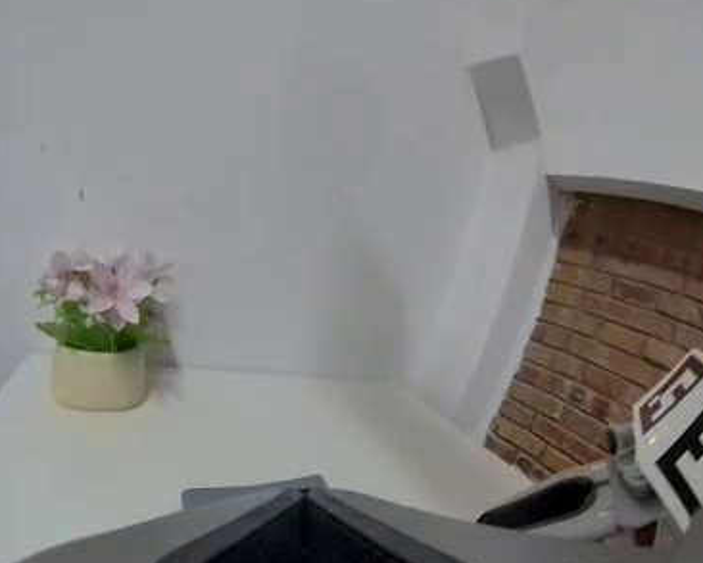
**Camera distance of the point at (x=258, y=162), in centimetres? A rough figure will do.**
Approximately 50 centimetres

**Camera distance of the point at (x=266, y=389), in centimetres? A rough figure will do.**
Approximately 50 centimetres

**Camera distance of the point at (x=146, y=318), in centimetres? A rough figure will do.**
Approximately 33 centimetres

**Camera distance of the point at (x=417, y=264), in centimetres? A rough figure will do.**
Approximately 77 centimetres

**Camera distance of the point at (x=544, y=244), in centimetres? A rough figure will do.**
Approximately 82 centimetres

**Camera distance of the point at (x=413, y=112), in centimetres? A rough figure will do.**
Approximately 68 centimetres

